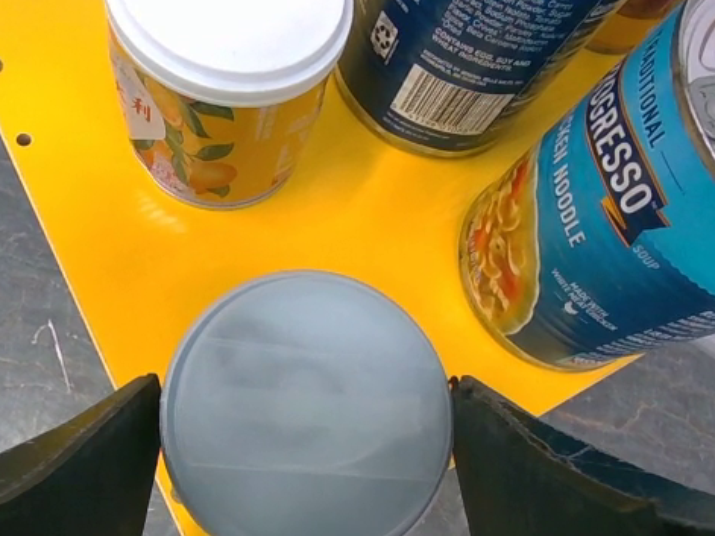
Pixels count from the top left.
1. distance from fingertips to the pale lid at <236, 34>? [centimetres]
9.3cm.
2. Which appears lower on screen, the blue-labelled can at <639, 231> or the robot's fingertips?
The robot's fingertips.
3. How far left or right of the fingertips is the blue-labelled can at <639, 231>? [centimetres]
Right: 8.3cm.
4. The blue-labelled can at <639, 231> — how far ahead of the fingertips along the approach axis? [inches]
1.1in.
